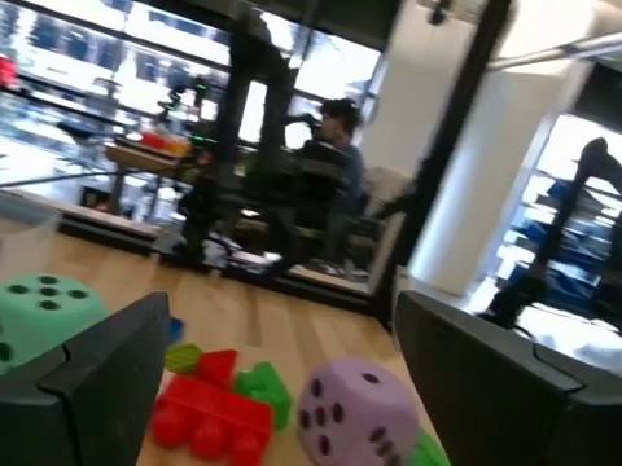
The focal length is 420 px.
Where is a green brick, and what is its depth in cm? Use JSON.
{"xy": [258, 383], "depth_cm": 41.1}
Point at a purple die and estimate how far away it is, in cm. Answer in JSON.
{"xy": [357, 407], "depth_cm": 34.2}
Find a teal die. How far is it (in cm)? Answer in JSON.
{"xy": [36, 310], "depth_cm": 32.5}
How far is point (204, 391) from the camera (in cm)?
37.0
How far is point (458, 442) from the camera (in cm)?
8.2
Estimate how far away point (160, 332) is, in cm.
9.7
